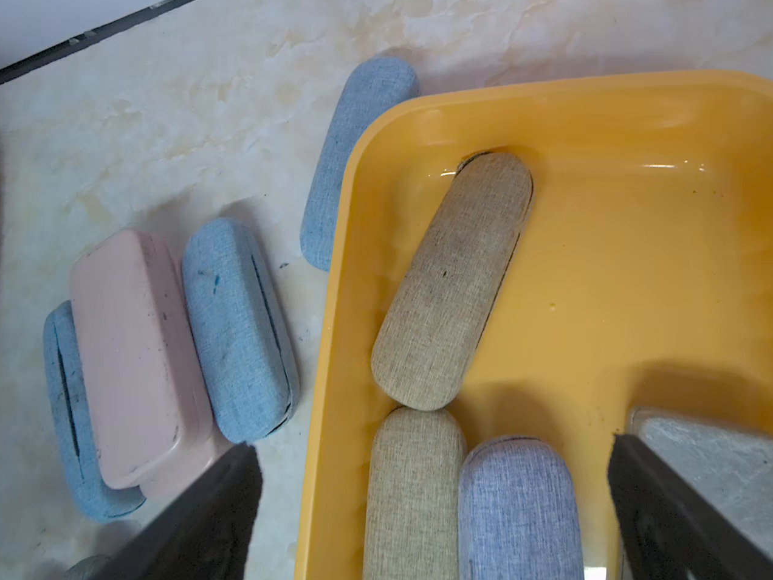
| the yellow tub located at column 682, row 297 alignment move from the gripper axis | 5.8in right; 2.2in down |
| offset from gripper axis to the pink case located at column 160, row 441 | 7.1in left; 5.6in down |
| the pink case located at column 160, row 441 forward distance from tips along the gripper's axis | 4.6in |
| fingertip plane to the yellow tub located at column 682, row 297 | 5.8in |
